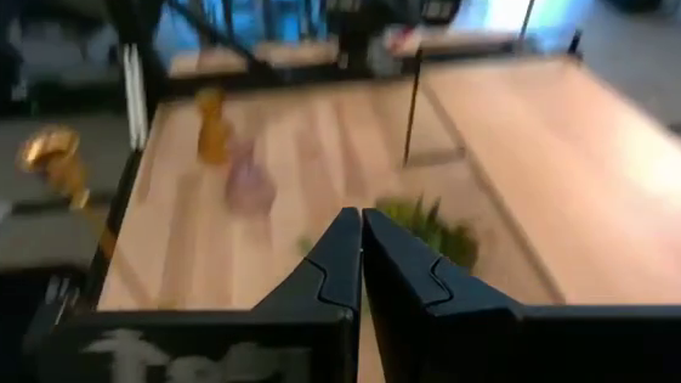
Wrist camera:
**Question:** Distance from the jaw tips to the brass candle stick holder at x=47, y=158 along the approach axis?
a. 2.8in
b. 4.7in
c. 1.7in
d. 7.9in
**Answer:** b

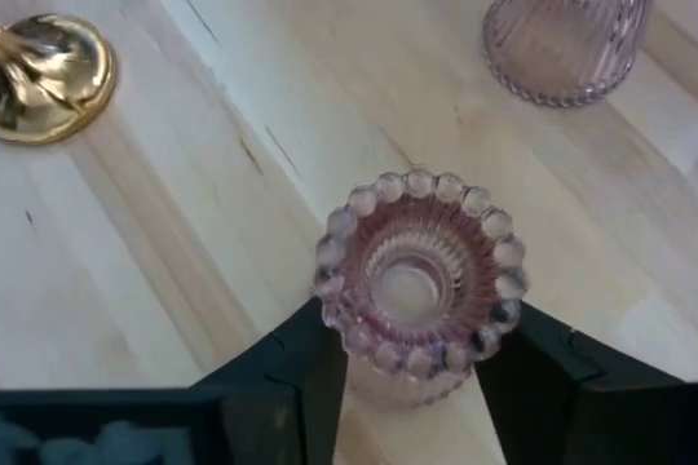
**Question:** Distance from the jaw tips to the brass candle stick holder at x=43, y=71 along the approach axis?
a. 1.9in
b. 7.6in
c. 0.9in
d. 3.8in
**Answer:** d

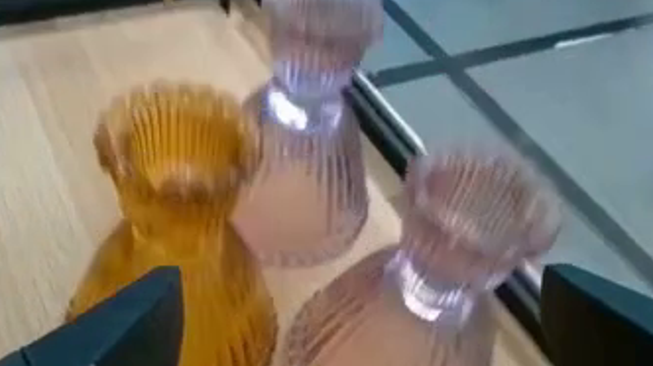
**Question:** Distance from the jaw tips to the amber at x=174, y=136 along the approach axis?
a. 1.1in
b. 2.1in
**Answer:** b

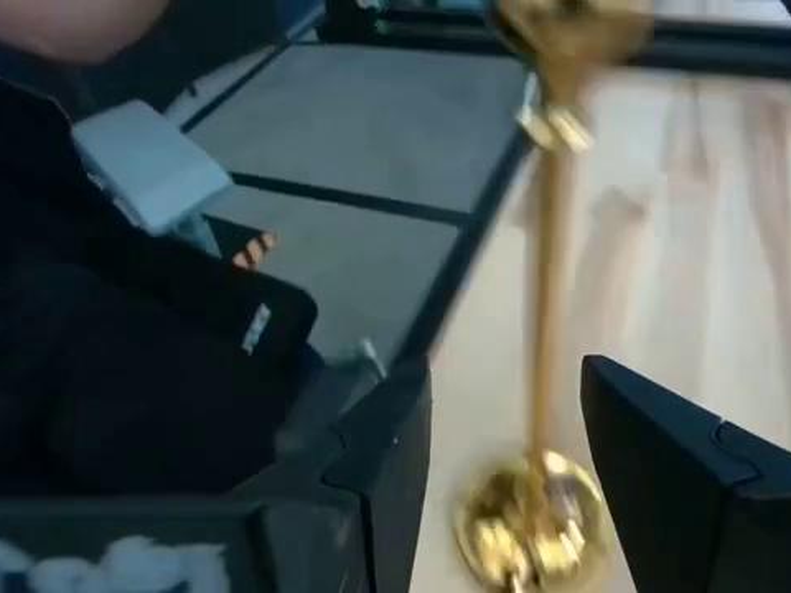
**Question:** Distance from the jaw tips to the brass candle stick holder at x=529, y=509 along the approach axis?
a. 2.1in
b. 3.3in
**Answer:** b

